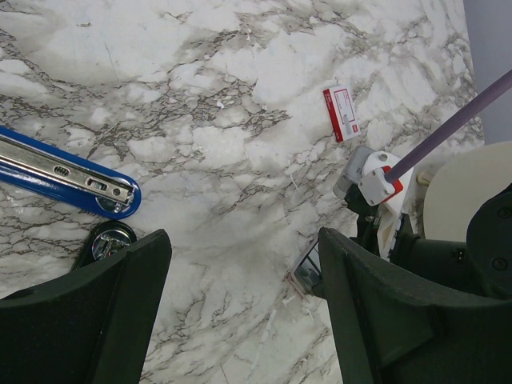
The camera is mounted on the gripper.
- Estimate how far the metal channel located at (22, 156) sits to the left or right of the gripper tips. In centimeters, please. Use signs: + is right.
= -14.4
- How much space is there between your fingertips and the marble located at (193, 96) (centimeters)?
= 19.3
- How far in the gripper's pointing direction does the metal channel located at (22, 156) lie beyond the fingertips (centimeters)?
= 6.7
